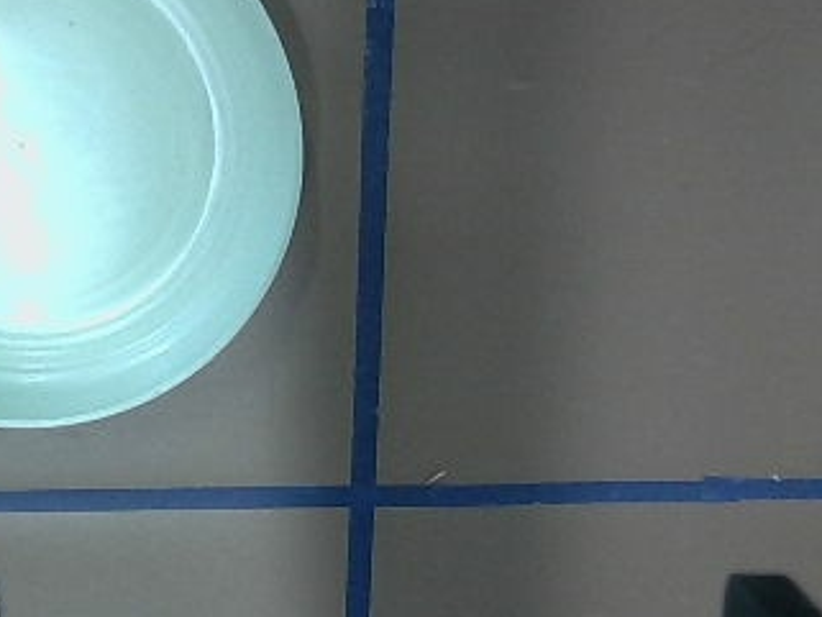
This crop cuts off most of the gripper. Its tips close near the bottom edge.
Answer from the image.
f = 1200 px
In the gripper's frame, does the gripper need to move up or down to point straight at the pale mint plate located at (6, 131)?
up
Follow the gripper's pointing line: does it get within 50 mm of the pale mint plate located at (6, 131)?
nope
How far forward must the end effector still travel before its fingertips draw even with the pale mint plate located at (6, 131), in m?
0.272 m
